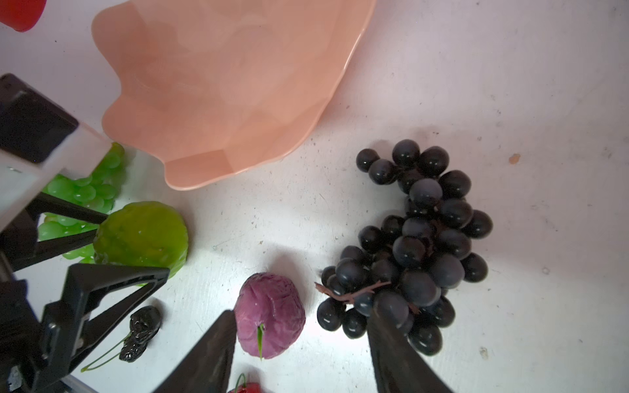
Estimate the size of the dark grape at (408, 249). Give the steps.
Real size ≈ 1.7 cm
Edge pixels: (399, 264), (417, 238)
Size in pixels = √((417 - 399)² + (264 - 238)²) = 32 px
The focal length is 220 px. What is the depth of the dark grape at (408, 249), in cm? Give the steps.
Depth = focal length × real size / size in pixels = 220 × 1.7 / 32 = 11.7 cm
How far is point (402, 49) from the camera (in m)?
0.188
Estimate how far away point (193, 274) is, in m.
0.242
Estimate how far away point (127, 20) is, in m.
0.214
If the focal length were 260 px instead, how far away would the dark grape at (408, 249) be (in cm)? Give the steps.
Depth = focal length × real size / size in pixels = 260 × 1.7 / 32 = 13.8 cm
